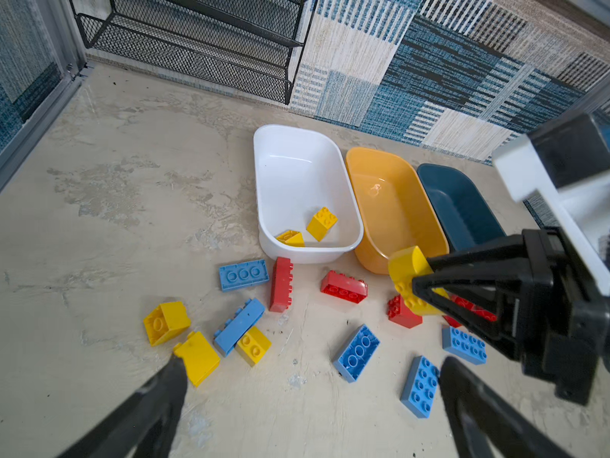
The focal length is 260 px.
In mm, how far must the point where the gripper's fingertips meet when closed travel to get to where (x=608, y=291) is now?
160

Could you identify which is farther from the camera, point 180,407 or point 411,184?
point 411,184

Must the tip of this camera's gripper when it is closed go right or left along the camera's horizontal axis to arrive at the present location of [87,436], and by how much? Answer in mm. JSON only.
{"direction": "left", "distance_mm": 57}

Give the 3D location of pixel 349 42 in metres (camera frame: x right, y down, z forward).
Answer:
(0.095, -0.374, 0.535)

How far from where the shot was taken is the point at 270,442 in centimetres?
28.2

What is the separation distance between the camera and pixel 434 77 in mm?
591

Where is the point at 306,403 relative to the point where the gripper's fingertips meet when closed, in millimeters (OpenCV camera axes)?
(-2, 146, 213)

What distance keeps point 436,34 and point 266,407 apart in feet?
2.291

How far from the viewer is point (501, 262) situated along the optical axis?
17.5 cm

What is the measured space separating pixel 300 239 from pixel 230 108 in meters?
0.326

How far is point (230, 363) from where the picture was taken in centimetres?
30.9

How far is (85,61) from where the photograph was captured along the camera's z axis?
1.702 ft

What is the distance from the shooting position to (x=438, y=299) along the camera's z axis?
0.669 feet

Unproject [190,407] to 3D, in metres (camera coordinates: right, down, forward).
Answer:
(-0.120, 0.175, 0.279)

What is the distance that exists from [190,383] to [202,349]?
0.042m

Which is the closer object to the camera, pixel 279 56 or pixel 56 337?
pixel 56 337

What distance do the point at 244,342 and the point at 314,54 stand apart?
1.801ft

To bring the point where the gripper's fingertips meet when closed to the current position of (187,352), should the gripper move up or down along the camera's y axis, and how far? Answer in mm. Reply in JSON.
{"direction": "down", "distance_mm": 72}

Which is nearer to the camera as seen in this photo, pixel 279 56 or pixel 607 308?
pixel 607 308

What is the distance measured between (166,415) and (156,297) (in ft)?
0.902

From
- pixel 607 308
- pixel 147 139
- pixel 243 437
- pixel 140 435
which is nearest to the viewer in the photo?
pixel 140 435

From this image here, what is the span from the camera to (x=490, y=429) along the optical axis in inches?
2.70

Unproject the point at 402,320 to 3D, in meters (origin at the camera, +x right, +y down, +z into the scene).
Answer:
(0.149, 0.129, 0.384)

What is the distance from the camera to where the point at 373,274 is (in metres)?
0.429

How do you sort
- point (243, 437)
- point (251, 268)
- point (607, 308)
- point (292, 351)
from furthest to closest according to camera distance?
point (251, 268)
point (292, 351)
point (243, 437)
point (607, 308)

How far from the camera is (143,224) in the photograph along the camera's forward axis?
1.192 ft

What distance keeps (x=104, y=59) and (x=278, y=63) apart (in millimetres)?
344
